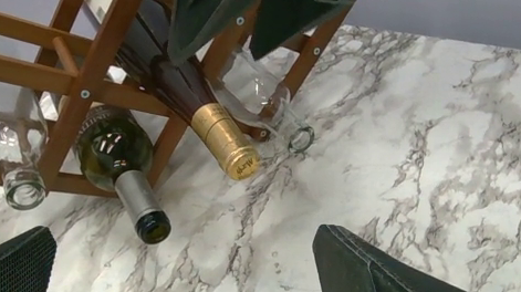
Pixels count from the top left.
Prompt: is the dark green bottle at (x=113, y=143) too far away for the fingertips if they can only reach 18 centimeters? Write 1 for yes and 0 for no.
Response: 1

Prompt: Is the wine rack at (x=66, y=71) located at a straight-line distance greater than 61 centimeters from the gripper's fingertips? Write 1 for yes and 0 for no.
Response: 0

